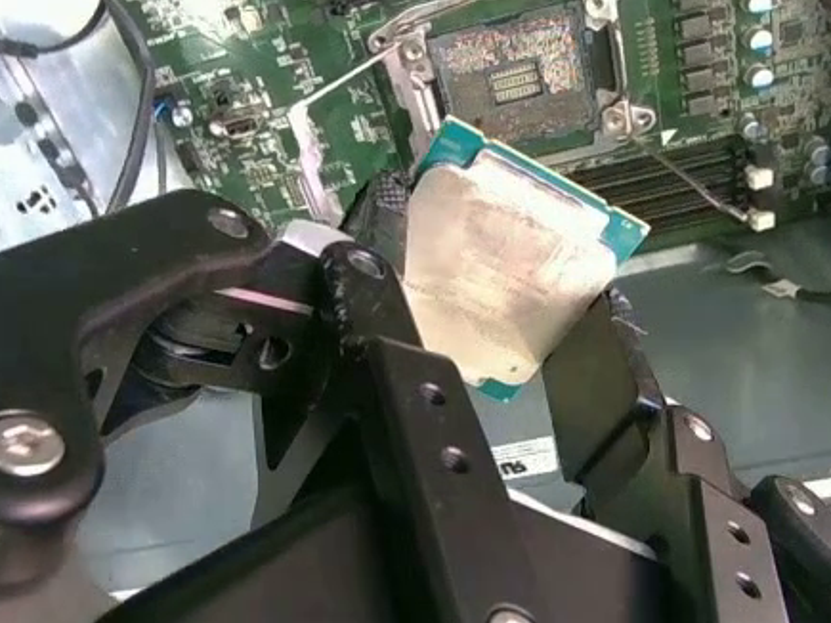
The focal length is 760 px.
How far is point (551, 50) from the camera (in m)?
0.287
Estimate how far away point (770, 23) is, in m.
0.282
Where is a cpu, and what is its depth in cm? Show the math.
Location: (503, 272)
Opposite edges: (405, 216), (579, 316)
Span in the image = sqrt((579 - 405)**2 + (316 - 216)**2) = 201 px
Actual span ~ 4.0 cm
Depth = focal length * actual span / span in the image = 760 * 4.0 / 201 = 15.1 cm
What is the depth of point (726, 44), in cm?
28.7
